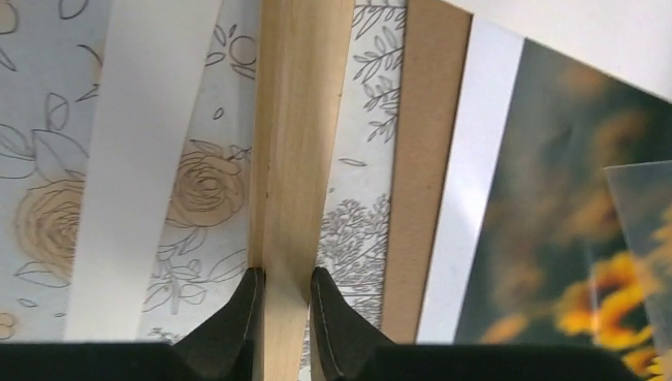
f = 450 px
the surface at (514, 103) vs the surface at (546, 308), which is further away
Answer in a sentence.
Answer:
Between the surface at (514, 103) and the surface at (546, 308), the one lying at greater depth is the surface at (546, 308).
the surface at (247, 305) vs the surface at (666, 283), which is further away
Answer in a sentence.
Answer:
Between the surface at (247, 305) and the surface at (666, 283), the one lying at greater depth is the surface at (666, 283).
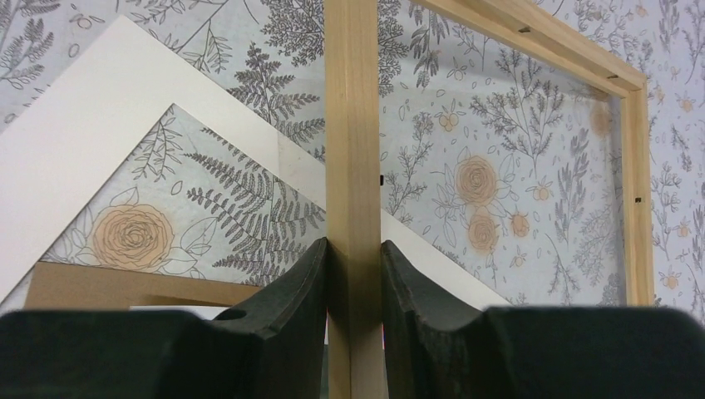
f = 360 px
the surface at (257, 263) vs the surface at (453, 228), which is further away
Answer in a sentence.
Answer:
Between the surface at (257, 263) and the surface at (453, 228), the one lying at greater depth is the surface at (453, 228).
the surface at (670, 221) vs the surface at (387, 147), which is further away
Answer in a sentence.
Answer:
Between the surface at (670, 221) and the surface at (387, 147), the one lying at greater depth is the surface at (670, 221).
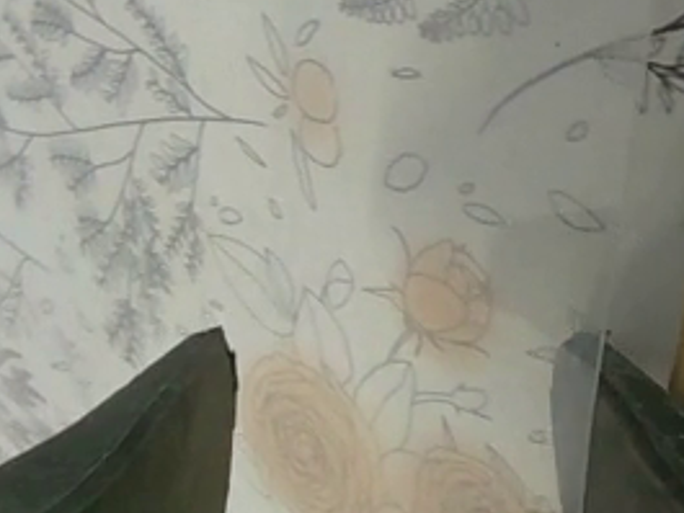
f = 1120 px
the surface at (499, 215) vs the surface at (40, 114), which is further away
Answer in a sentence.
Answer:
Between the surface at (499, 215) and the surface at (40, 114), the one lying at greater depth is the surface at (40, 114).
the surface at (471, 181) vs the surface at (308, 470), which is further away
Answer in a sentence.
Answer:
Between the surface at (471, 181) and the surface at (308, 470), the one lying at greater depth is the surface at (308, 470).
